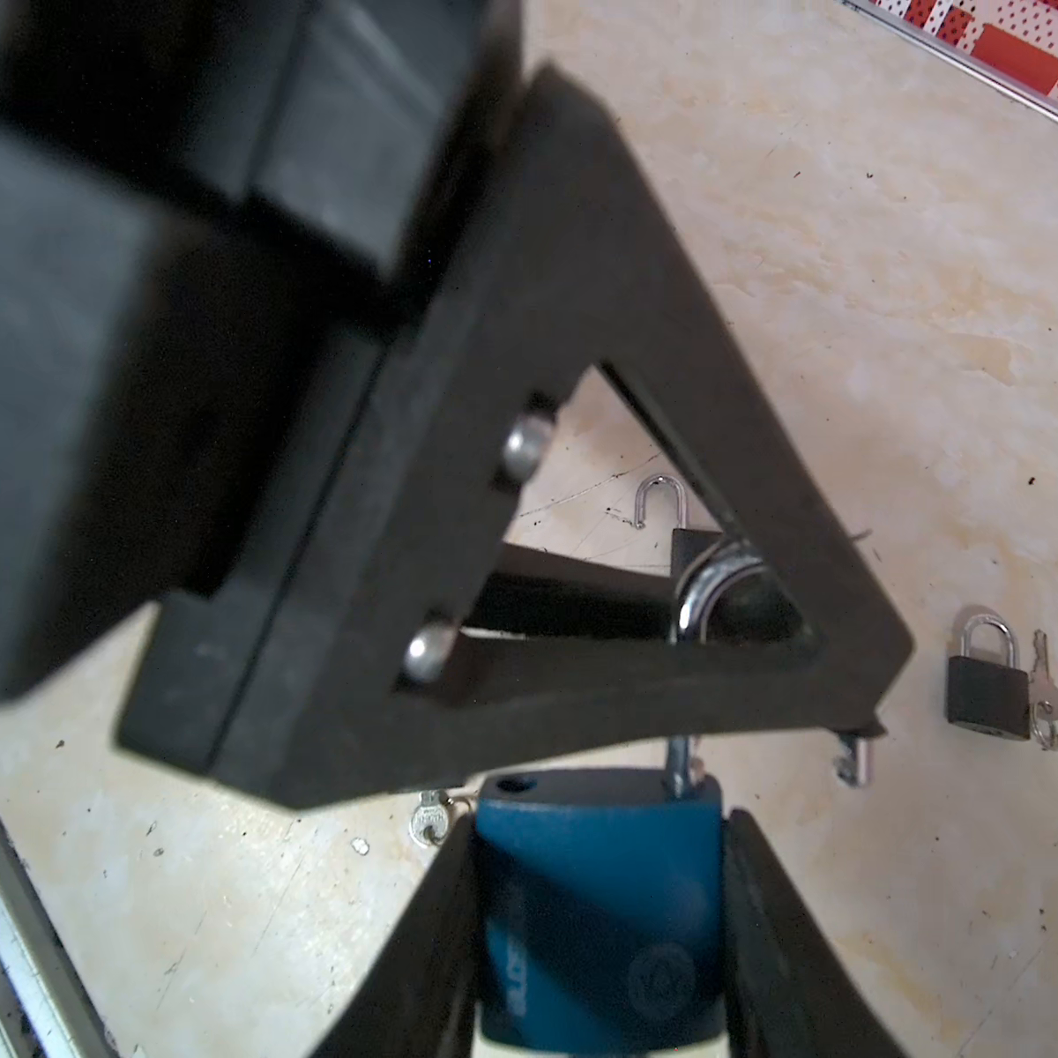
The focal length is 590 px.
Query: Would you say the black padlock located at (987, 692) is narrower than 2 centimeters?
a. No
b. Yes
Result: a
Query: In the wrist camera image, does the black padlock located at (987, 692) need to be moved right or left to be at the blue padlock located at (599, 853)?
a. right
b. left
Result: b
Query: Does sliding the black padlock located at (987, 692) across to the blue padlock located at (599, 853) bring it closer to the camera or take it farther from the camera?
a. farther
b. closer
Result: b
